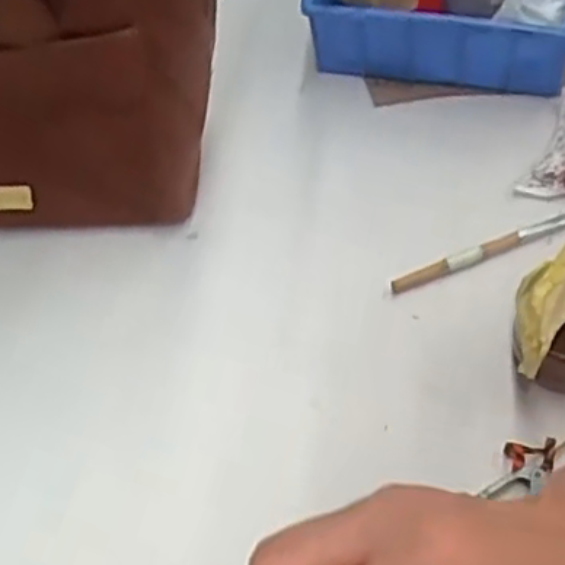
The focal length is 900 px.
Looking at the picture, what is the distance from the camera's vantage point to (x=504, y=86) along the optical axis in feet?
2.16

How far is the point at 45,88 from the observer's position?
54.0 cm

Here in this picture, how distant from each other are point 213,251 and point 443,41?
0.22 m

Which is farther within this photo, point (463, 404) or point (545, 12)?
point (545, 12)

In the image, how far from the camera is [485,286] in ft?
1.83

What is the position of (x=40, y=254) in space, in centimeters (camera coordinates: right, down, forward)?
(-16.2, -1.9, 62.9)

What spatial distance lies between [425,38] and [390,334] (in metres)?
0.22

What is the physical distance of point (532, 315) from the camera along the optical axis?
0.48m

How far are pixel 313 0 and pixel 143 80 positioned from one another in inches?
6.49

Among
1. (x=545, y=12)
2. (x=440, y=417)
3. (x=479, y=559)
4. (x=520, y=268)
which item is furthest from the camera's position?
(x=545, y=12)

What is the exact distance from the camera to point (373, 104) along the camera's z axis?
0.67 metres

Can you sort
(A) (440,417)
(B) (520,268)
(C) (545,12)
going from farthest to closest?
(C) (545,12), (B) (520,268), (A) (440,417)

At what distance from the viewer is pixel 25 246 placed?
2.064ft

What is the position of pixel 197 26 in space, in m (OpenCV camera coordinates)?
(-0.048, -0.147, 0.530)

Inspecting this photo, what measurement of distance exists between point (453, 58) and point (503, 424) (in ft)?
0.91

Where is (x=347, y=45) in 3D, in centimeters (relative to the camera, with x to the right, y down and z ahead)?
(4.9, -17.2, 66.2)

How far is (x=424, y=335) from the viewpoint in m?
0.55

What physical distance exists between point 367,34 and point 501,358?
0.847 ft

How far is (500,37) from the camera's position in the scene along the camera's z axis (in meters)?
0.62

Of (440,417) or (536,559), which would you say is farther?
(440,417)

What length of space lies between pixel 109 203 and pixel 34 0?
0.461 feet

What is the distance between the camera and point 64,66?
1.749 feet

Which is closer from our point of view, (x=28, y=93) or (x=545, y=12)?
(x=28, y=93)
